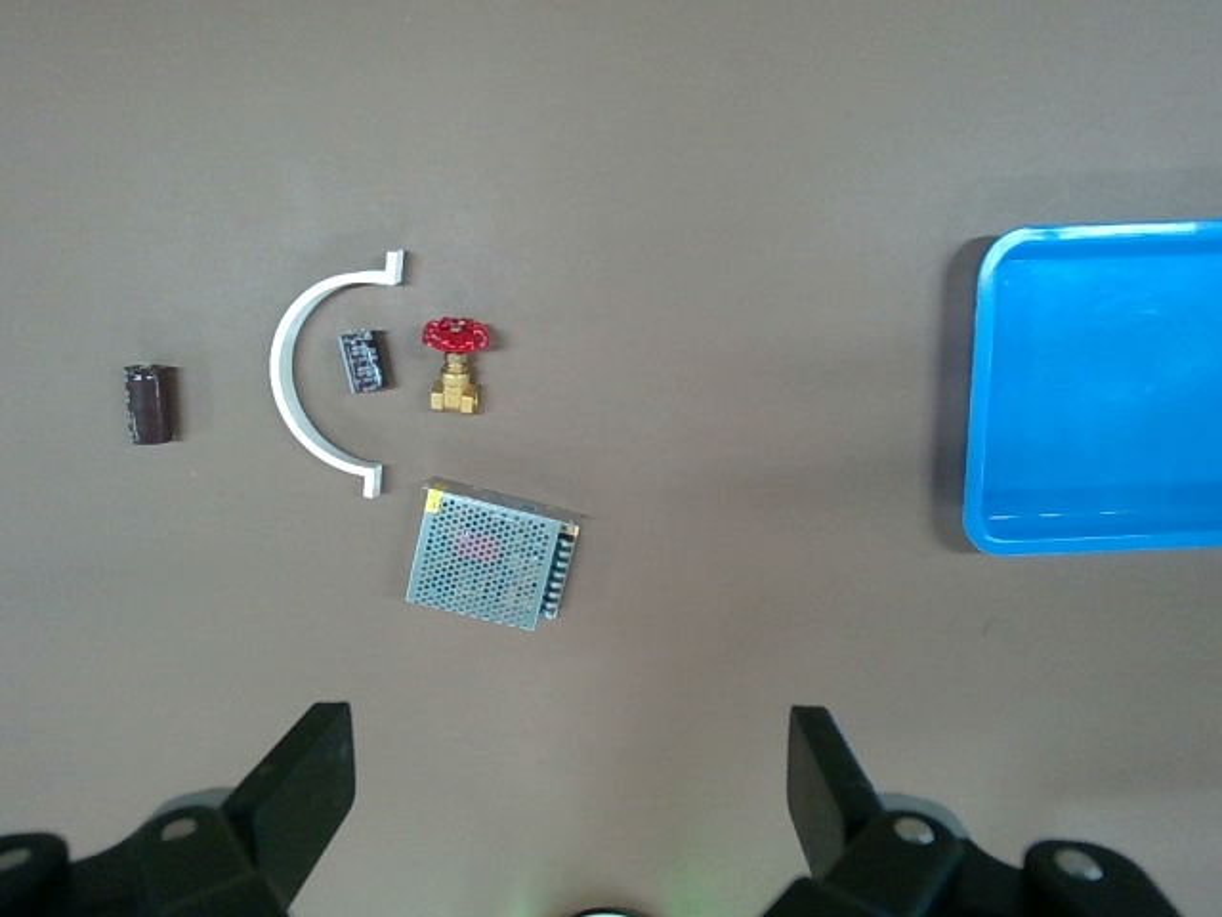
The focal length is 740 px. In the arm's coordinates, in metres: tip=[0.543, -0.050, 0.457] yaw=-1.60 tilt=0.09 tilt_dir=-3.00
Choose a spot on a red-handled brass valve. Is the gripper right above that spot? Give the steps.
Red-handled brass valve: at (451, 335)
Going straight down, the gripper lands at: (596, 446)
Offset right in the image: about -0.108 m
Offset up in the image: about 0.094 m
Image right, in the arm's axes = (cos(yaw), sin(yaw)) = (cos(-1.60), sin(-1.60)) = (-0.029, -1.000)
Image up, in the arm's axes = (-sin(yaw), cos(yaw)) = (1.000, -0.029)
Move = offset right * image right + offset up * image up = -0.108 * (-0.029, -1.000) + 0.094 * (1.000, -0.029) = (0.097, 0.105) m
Target = tip + move = (0.543, -0.050) + (0.097, 0.105) = (0.640, 0.055) m
Distance to move = sqrt(0.097^2 + 0.105^2) = 0.143 m
Lined up (within 0.02 m)? 0.143 >= 0.02, so no
